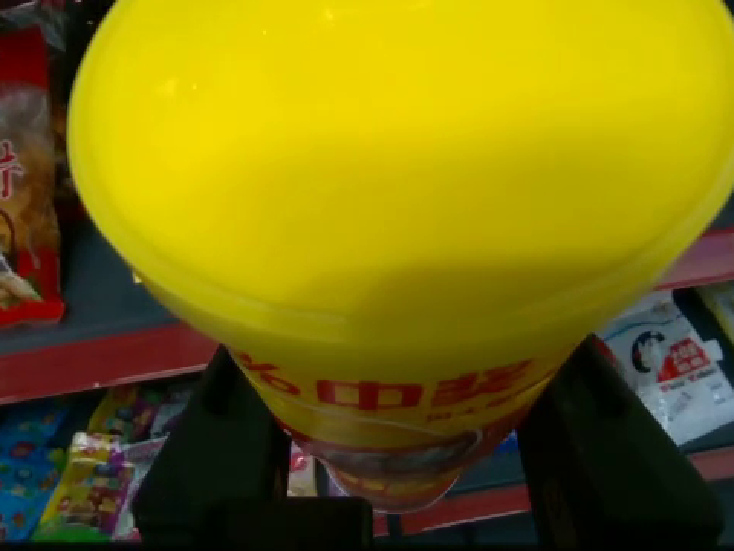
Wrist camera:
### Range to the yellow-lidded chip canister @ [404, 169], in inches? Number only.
2.0

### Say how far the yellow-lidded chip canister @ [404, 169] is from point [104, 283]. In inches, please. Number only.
16.5

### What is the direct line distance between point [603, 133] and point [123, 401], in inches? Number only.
33.9

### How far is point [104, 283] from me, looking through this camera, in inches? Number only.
16.0

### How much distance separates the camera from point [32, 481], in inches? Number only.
28.5

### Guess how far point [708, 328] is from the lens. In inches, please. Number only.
29.2

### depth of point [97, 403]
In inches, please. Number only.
31.4

